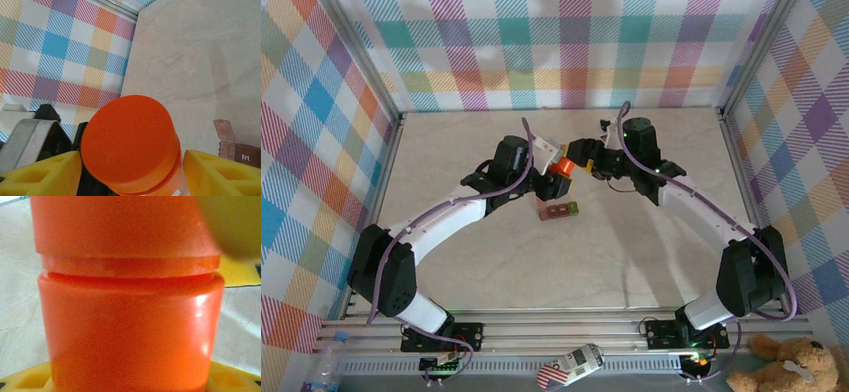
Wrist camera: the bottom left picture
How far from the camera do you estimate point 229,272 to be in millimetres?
87

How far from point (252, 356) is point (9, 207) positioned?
2.015ft

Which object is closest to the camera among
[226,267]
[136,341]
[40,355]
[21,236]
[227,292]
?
[136,341]

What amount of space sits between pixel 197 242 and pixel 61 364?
5.4 centimetres

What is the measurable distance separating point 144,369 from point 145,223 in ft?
0.128

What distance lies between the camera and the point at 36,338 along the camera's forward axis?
0.866 ft

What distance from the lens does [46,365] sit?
0.234 feet

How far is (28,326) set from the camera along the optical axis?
27.0cm

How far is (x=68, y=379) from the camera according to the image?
54mm

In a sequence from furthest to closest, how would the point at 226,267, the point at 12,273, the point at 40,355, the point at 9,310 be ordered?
1. the point at 12,273
2. the point at 9,310
3. the point at 40,355
4. the point at 226,267

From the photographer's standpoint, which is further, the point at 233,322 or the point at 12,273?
the point at 233,322

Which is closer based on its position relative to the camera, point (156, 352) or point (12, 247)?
point (156, 352)

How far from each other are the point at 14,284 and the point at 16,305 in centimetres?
4.4

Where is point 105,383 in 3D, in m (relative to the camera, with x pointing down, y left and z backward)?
(0.027, 0.007, -0.051)

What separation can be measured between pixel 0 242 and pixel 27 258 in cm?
6.6

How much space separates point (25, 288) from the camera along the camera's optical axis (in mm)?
302

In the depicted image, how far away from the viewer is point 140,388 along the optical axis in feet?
0.168

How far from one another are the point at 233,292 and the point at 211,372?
0.421 meters

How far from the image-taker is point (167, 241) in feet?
0.142

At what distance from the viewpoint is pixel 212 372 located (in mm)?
66

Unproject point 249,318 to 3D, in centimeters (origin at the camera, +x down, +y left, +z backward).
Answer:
(5.6, -26.8, -39.2)

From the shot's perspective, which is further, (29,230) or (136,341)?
(29,230)

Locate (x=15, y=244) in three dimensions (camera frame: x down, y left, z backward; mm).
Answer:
(-100, 233, -346)
